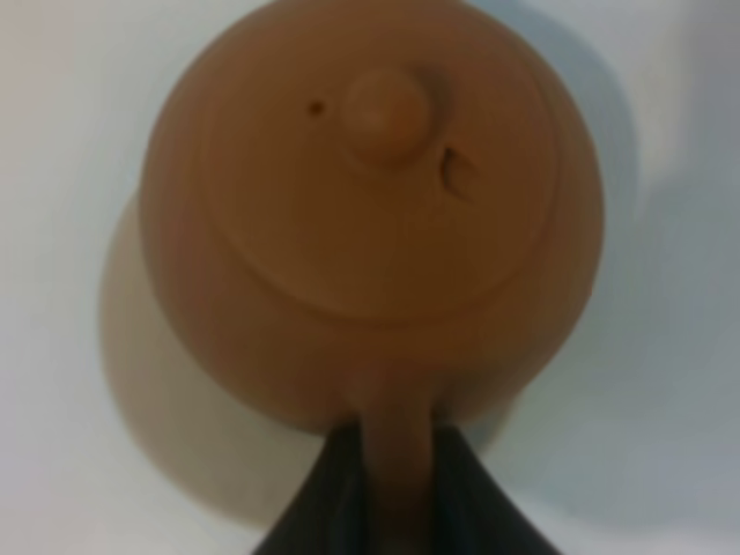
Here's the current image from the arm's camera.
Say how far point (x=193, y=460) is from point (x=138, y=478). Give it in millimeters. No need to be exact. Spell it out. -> Nineteen millimetres
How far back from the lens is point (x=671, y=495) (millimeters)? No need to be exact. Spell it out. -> One hundred eighty-two millimetres
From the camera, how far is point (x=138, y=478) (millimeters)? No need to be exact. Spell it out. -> One hundred eighty-eight millimetres
